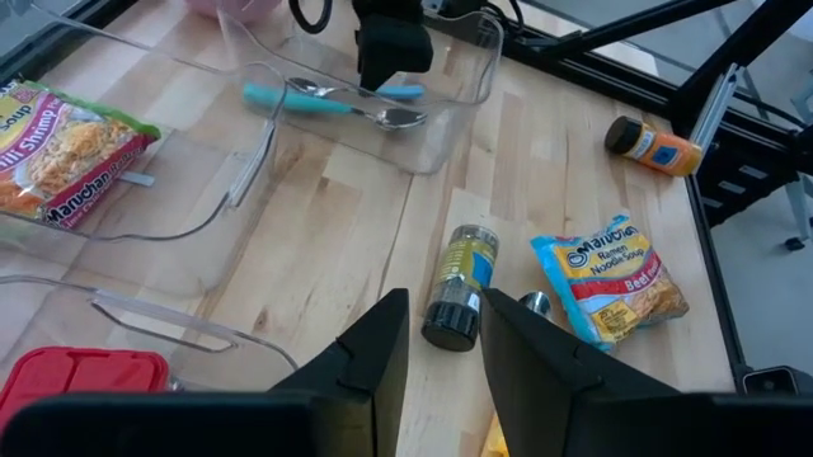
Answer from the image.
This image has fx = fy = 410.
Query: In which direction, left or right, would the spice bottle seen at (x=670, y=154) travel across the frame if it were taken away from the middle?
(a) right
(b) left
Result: a
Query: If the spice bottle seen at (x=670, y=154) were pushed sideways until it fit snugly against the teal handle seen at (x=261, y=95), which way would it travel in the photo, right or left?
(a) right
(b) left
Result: b
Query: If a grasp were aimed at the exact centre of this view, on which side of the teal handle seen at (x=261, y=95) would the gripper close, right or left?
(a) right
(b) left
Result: a
